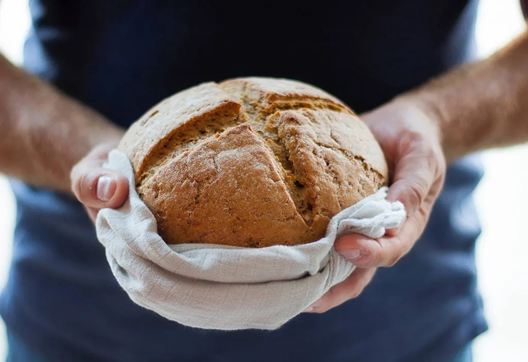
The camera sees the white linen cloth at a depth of 0.621 meters.
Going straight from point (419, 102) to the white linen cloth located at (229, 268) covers 0.350 meters.
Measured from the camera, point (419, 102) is 0.860 meters away.
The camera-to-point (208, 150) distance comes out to 0.654 meters.
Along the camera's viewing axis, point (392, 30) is 0.884 meters out.
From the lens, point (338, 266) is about 0.661 meters away.
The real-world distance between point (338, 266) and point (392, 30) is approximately 0.343 meters.
